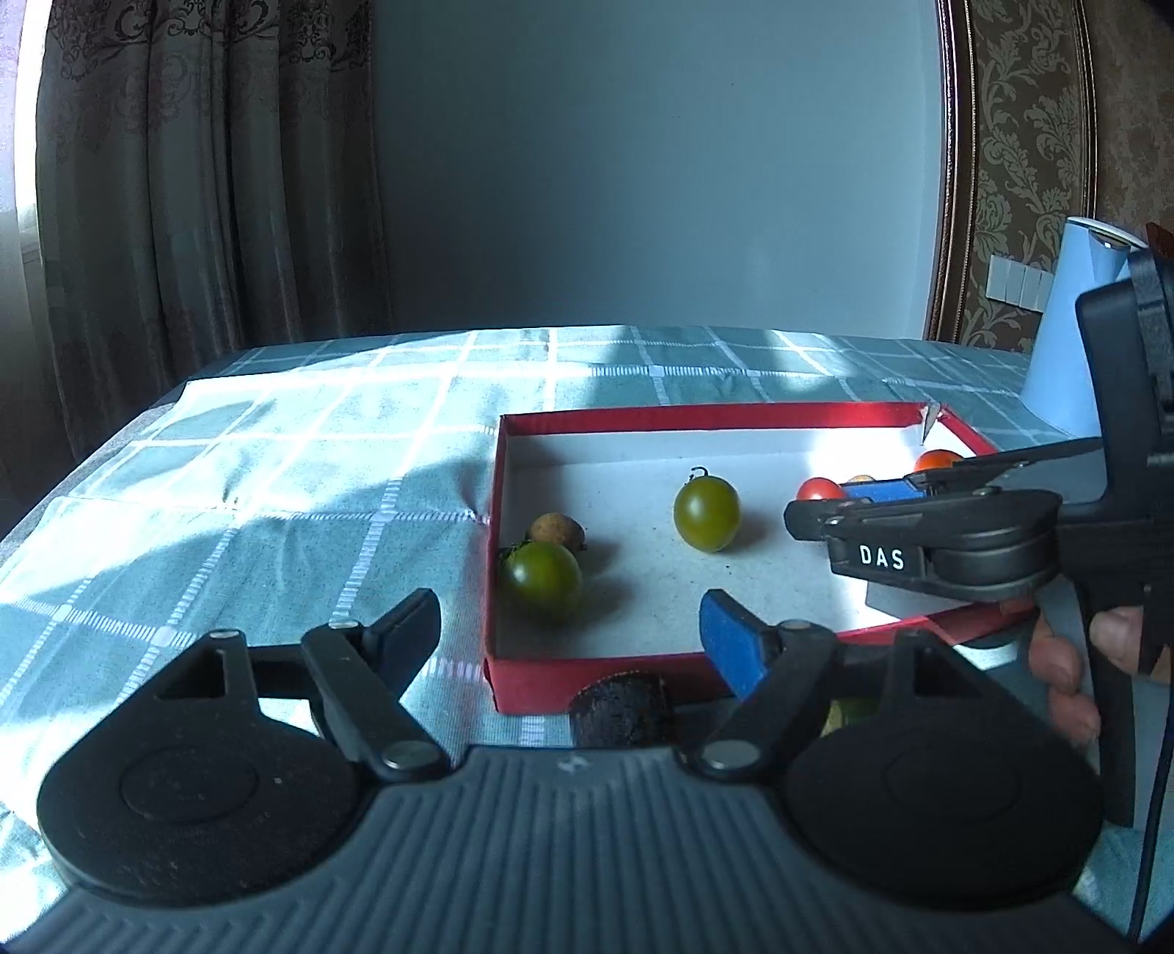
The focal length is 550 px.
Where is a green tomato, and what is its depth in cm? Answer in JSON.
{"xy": [706, 511], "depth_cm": 24.6}
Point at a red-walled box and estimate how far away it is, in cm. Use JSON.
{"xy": [613, 468], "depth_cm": 33.0}
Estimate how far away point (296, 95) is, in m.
0.82
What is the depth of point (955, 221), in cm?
76.4
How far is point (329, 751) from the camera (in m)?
0.06
